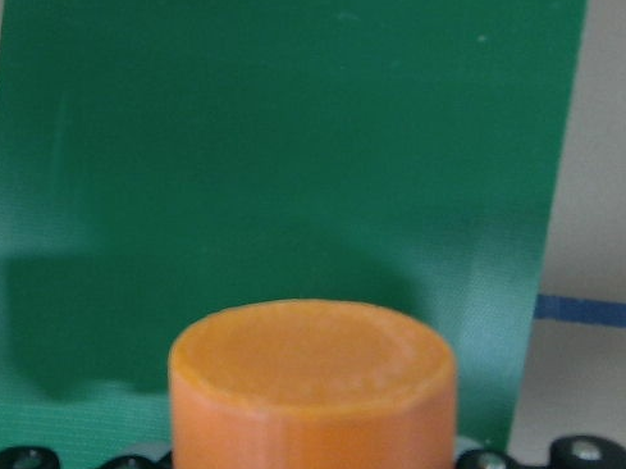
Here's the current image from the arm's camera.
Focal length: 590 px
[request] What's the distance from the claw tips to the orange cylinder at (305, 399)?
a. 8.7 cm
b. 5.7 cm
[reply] b. 5.7 cm
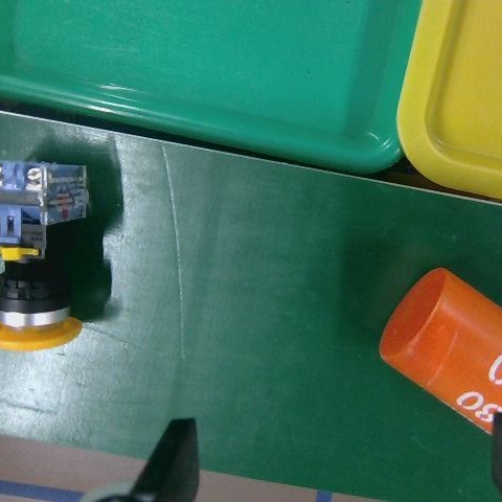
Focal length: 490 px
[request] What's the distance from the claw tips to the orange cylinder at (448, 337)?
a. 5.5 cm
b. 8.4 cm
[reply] a. 5.5 cm
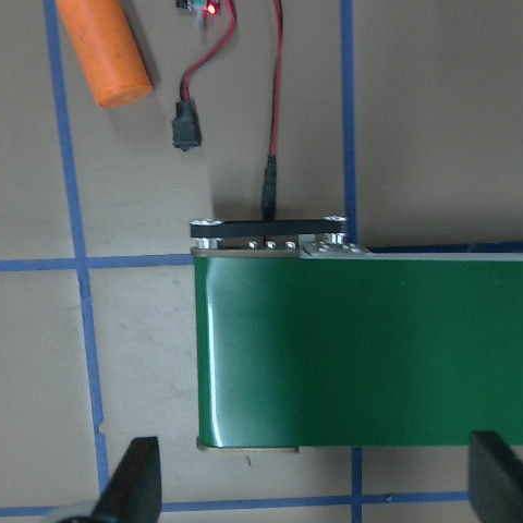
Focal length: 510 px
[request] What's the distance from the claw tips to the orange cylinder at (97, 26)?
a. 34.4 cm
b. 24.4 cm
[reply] a. 34.4 cm
